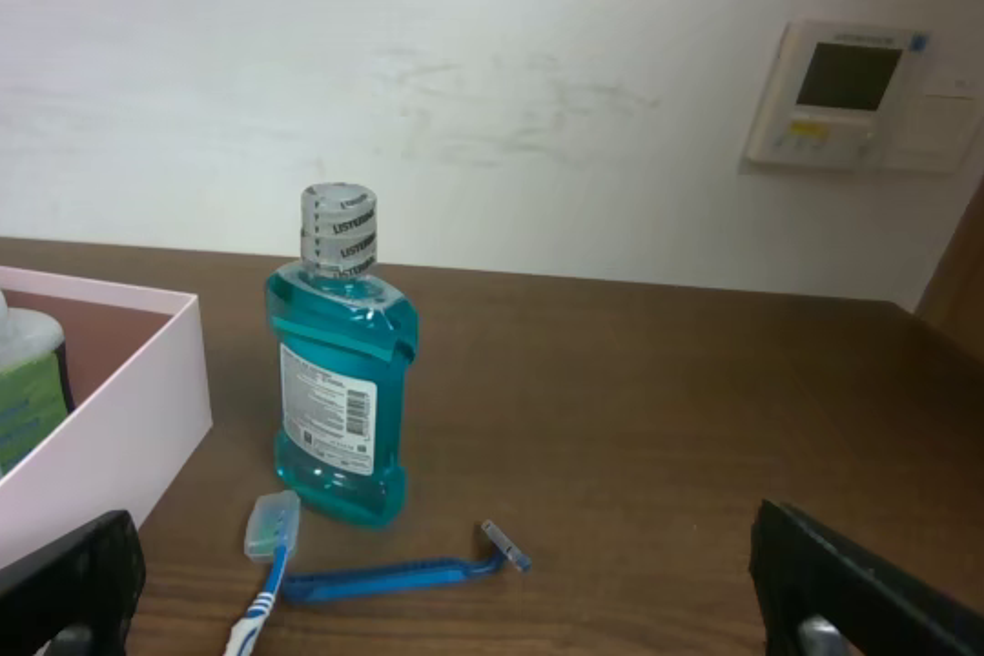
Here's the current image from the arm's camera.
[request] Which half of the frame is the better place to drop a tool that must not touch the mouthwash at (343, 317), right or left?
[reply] right
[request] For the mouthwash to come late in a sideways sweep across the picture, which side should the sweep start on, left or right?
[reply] right
